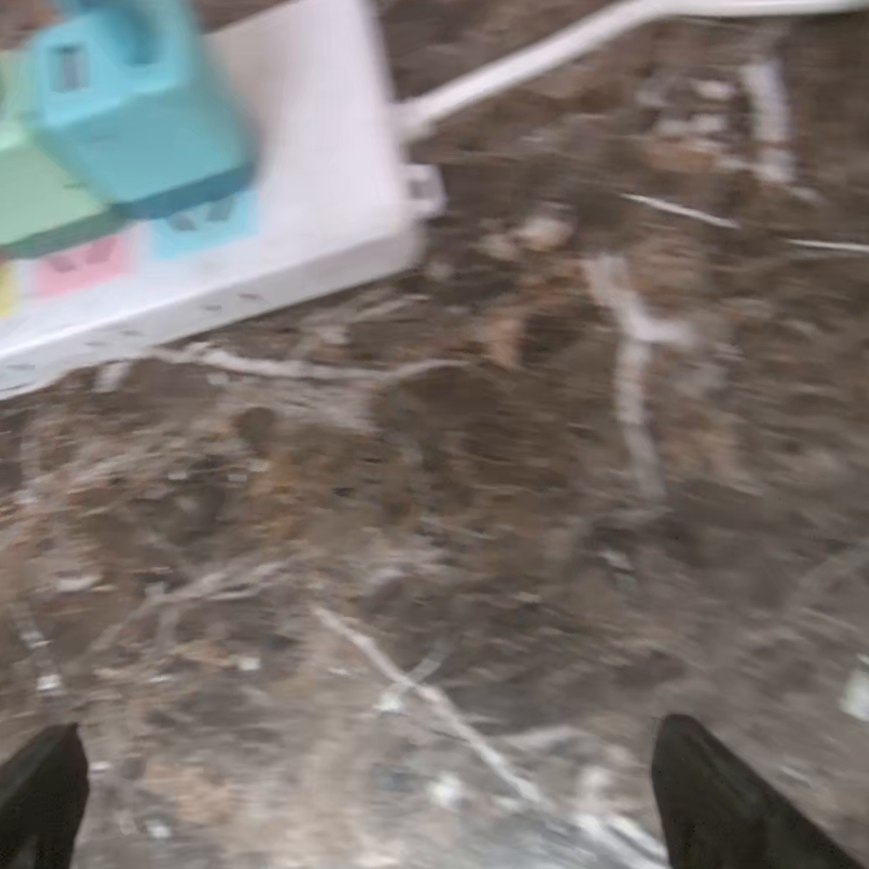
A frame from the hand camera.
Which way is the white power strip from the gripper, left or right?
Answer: Left.
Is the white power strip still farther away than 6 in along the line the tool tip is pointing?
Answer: No.
